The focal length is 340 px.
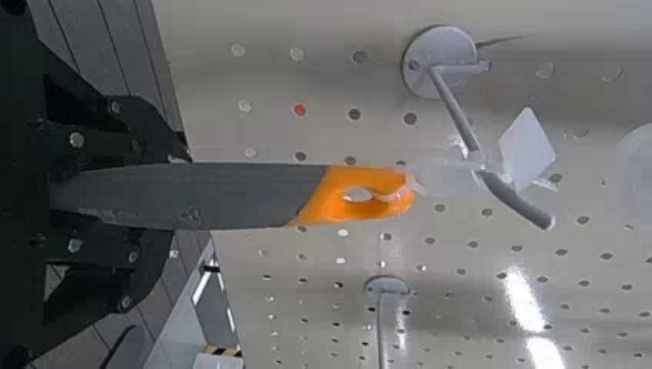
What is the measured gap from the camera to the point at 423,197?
0.202m

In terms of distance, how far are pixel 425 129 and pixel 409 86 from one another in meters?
0.026

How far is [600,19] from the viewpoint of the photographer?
0.138 metres

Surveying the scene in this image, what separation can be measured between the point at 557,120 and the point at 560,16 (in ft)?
0.164

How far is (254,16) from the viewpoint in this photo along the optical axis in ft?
0.495

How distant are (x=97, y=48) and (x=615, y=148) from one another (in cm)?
58.9

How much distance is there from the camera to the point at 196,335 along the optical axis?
2822 millimetres

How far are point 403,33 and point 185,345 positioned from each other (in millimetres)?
3047

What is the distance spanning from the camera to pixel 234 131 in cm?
18.8

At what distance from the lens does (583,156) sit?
0.578ft

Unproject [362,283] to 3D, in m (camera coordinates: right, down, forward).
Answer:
(0.027, 0.074, 0.260)

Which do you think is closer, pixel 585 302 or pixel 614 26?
pixel 614 26

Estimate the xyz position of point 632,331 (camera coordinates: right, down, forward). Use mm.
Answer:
(242, 114, 264)

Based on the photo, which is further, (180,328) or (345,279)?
(180,328)

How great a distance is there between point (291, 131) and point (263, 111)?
0.018m

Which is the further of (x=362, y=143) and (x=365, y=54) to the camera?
(x=362, y=143)

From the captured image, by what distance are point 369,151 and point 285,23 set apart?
0.256 ft

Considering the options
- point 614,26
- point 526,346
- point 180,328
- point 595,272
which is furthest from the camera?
point 180,328

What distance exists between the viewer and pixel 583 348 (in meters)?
0.286

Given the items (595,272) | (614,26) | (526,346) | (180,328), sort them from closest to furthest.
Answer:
(614,26) < (595,272) < (526,346) < (180,328)

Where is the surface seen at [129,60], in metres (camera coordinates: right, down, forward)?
(-0.321, -0.207, 0.536)

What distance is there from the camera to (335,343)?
0.319 metres

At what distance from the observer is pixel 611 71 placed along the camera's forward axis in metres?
0.150
